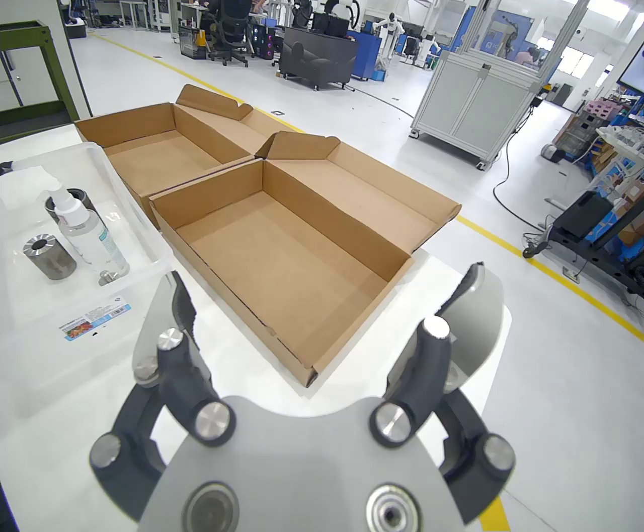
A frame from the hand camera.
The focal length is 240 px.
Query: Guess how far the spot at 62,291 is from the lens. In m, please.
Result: 0.295 m
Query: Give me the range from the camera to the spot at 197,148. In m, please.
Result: 0.559 m
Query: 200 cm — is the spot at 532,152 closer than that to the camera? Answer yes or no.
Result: no
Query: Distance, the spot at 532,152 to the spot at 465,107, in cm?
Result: 192.5 cm
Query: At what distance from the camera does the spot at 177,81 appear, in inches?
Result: 102.3 in
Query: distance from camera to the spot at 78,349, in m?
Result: 0.234 m
